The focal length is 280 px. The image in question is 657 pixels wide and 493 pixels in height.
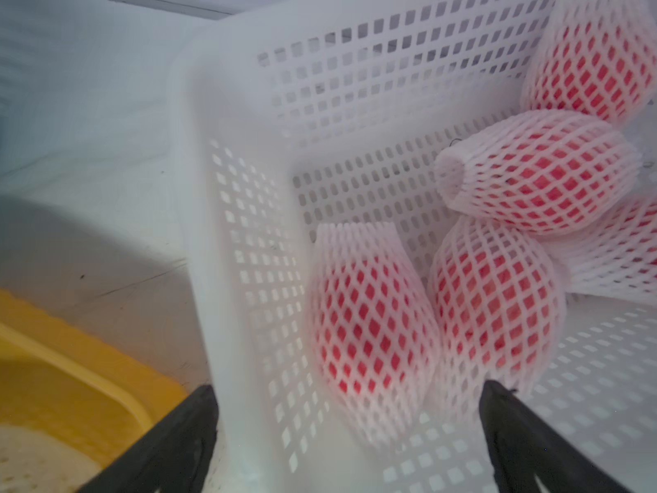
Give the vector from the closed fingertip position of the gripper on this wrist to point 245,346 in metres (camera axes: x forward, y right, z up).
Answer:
(0.027, -0.042, 0.009)

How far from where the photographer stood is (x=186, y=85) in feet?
0.473

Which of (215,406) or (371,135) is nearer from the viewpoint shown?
(215,406)

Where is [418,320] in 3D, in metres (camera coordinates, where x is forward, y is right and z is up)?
(0.147, 0.049, -0.037)

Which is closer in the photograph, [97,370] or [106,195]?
[97,370]

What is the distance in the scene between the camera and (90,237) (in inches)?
9.48

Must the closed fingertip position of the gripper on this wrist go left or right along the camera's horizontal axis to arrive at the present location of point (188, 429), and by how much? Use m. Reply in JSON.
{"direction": "left", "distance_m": 0.047}

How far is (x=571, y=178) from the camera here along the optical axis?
0.152 metres

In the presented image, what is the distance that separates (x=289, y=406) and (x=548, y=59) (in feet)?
0.855

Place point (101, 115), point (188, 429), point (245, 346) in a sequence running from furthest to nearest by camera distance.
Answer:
1. point (101, 115)
2. point (245, 346)
3. point (188, 429)

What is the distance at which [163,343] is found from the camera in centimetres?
22.4

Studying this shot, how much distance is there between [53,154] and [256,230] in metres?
0.226

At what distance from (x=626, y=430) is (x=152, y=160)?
0.368m

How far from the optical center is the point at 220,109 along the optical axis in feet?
0.517

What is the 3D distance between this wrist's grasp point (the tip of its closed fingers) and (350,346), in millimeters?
50

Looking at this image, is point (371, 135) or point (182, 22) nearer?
point (371, 135)

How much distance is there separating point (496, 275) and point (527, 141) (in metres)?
0.079

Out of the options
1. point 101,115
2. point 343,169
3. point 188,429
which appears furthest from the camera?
point 101,115

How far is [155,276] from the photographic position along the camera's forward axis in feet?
0.765

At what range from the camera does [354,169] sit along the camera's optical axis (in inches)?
9.28

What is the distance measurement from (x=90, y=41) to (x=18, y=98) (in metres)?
0.079

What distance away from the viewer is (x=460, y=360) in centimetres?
15.3

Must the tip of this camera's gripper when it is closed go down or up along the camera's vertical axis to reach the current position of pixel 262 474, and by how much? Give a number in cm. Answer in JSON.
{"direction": "down", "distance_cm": 3.6}

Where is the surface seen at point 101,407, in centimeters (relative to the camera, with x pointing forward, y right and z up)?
(21.5, -16.4, -10.9)

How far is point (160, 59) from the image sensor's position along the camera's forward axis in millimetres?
268

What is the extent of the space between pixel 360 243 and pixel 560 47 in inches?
7.17

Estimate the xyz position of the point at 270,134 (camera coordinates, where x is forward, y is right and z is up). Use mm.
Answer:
(204, -42, 76)
